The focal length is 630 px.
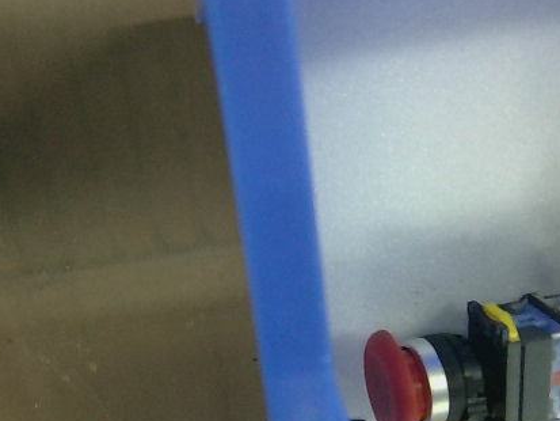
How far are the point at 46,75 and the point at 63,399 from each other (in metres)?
0.15

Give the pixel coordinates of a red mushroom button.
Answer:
(395, 389)

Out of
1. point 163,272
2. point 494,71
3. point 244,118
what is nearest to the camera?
point 244,118

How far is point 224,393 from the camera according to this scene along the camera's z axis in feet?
0.99

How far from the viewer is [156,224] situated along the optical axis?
27.9 cm

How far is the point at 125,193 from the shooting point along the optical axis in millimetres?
274

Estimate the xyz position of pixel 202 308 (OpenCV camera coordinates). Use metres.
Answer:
(-0.036, 0.046, 0.291)

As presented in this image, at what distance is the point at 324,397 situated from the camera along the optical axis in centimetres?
10.7

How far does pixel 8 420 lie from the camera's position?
0.29 meters

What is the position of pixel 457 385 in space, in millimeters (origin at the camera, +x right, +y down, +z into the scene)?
(69, 68, 241)

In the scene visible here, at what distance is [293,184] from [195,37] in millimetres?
182

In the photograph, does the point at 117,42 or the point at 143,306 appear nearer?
the point at 117,42

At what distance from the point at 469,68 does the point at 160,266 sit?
156 mm

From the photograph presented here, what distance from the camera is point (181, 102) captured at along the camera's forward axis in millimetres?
268

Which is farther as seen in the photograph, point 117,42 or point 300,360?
point 117,42

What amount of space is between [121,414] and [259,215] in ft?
0.77

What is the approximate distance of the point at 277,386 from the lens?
0.346 feet

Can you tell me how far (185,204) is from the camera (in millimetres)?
278
